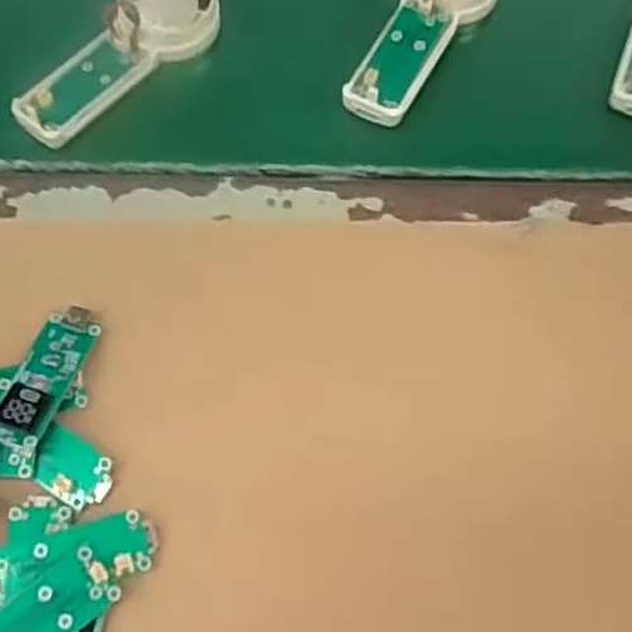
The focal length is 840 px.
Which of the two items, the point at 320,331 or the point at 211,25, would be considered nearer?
the point at 320,331

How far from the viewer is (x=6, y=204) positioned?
0.303 m

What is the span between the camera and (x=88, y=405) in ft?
0.889

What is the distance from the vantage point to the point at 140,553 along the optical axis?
249 millimetres

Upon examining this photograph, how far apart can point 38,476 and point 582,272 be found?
19.6 centimetres

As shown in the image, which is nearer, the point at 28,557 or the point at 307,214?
the point at 28,557

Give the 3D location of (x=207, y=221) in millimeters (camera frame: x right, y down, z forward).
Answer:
(-39, -34, 305)

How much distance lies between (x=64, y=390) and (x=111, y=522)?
0.045 metres

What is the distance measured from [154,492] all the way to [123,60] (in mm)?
171

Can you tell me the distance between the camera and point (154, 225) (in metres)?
0.303

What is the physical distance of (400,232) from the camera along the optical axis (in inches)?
11.92

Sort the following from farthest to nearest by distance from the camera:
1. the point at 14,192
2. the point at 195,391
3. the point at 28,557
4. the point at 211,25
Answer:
the point at 211,25 → the point at 14,192 → the point at 195,391 → the point at 28,557

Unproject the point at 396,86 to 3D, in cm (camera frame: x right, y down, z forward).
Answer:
(3.1, -8.7, 32.6)

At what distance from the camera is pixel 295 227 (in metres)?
0.304

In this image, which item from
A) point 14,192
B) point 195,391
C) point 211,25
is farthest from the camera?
point 211,25

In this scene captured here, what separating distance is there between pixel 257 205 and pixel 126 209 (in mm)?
48

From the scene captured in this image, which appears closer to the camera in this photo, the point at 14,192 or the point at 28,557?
the point at 28,557

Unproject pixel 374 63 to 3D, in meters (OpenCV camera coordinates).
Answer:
(0.022, -0.098, 0.330)

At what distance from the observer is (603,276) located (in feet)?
0.974

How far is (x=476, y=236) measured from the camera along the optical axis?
11.89 inches

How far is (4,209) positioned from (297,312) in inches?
4.48

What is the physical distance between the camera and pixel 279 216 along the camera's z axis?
306 millimetres
